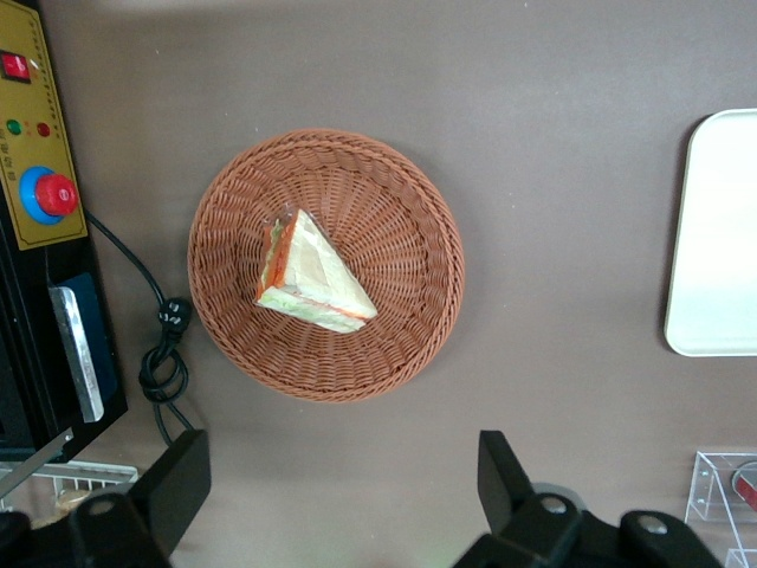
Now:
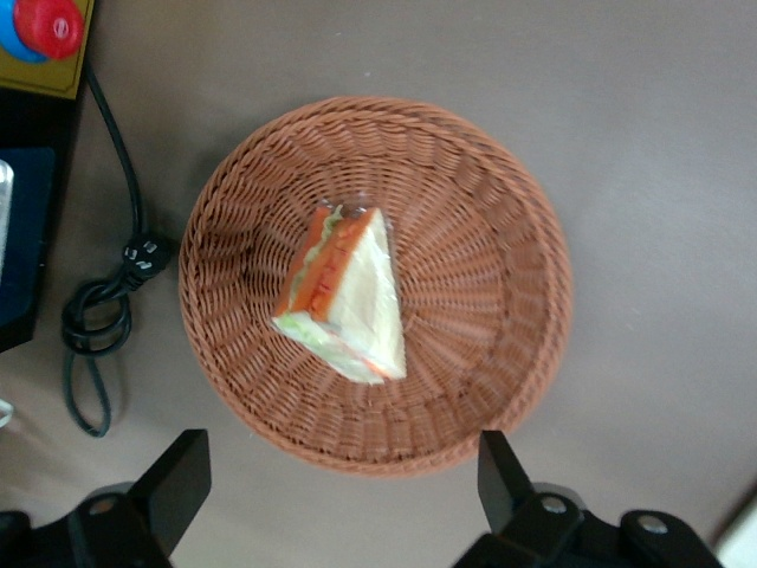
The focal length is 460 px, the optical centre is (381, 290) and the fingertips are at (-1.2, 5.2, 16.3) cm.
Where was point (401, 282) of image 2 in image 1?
[341, 250]
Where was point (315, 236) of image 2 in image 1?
[267, 244]
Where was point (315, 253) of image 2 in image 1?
[270, 254]
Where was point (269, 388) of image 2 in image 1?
[293, 365]
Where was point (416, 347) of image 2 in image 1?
[376, 290]
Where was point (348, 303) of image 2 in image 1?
[298, 271]
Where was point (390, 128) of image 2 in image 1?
[281, 155]
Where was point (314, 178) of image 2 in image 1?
[255, 211]
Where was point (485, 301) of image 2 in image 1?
[404, 236]
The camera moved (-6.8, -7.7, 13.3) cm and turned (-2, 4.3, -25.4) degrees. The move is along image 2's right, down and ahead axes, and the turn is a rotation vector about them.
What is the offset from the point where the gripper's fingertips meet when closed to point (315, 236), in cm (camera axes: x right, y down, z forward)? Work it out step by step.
Same point in image 1: (267, 244)
Lens distortion: small
With the camera's turn undone = (267, 244) rotated by (2, -4.3, 25.4) degrees = (265, 174)
Parallax in y = 174 − 236 = -62 px
Pixels from centre = 174 − 290 = -116 px
Depth = (focal length × move down − pixels from centre × move ahead) ÷ parallax = (460 × (-7.7) − (-116) × 13.3) ÷ (-62) = (-3542 − (-1542.8)) ÷ (-62) = -1999.2 ÷ (-62) = 32.2 cm
Right of the camera = (x − centre x) × depth ÷ focal length = (315 − 381) × 32.2 ÷ 460 = -4.6 cm
Down from the camera = (y − centre y) × depth ÷ focal length = (236 − 290) × 32.2 ÷ 460 = -3.8 cm
From the fingertips = (right, down, depth) − fingertips = (-4.6, -3.8, 32.2) − (-1.2, 5.2, 16.3) = (-3.4, -9.0, 15.9) cm
Would the fingertips close on that exact spot? no
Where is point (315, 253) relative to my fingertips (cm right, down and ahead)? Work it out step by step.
Same point in image 1: (270, 254)
Lens distortion: small
With the camera's turn undone = (270, 254) rotated by (2, -4.3, 25.4) degrees = (264, 185)
Parallax in y = 185 − 253 = -68 px
Pixels from centre = 185 − 290 = -105 px
Depth = (focal length × move down − pixels from centre × move ahead) ÷ parallax = (460 × (-7.7) − (-105) × 13.3) ÷ (-68) = (-3542 − (-1396.5)) ÷ (-68) = -2145.5 ÷ (-68) = 31.6 cm
Right of the camera = (x − centre x) × depth ÷ focal length = (315 − 381) × 31.6 ÷ 460 = -4.5 cm
Down from the camera = (y − centre y) × depth ÷ focal length = (253 − 290) × 31.6 ÷ 460 = -2.5 cm
From the fingertips = (right, down, depth) − fingertips = (-4.5, -2.5, 31.6) − (-1.2, 5.2, 16.3) = (-3.3, -7.7, 15.3) cm
Would the fingertips close on that exact spot? no
